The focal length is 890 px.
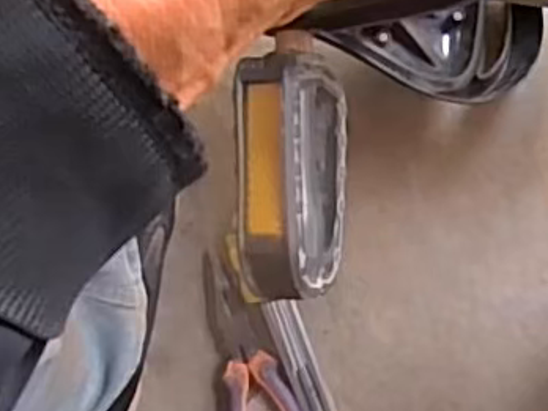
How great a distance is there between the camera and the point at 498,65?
0.669 meters

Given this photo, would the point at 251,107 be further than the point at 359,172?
No

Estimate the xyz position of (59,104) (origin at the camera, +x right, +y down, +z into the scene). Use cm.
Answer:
(-3.9, -1.9, 16.6)

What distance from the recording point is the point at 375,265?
699mm

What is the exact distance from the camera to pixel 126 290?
55.0cm

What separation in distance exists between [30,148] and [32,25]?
0.024 metres

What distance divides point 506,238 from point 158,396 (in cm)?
29.6

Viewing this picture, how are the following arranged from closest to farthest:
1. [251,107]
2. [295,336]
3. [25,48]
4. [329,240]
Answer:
[25,48] → [251,107] → [329,240] → [295,336]

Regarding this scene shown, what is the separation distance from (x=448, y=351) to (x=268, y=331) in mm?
142

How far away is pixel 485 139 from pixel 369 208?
0.107 m

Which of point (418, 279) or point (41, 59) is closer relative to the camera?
point (41, 59)

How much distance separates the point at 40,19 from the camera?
0.159 m

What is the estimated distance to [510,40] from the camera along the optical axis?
26.44 inches

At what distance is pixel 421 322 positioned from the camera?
70.0 centimetres

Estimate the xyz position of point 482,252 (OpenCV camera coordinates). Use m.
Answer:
(0.165, 0.037, 0.701)

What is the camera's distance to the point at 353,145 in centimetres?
68.9

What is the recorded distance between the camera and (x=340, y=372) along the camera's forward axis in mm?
701

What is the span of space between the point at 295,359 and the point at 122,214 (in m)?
0.495

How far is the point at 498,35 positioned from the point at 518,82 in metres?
0.043

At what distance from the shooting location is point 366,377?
70.1 centimetres

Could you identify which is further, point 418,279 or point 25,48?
point 418,279

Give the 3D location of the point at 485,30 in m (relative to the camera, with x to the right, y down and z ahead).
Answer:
(0.162, -0.134, 0.670)

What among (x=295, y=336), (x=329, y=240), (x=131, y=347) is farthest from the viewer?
(x=295, y=336)
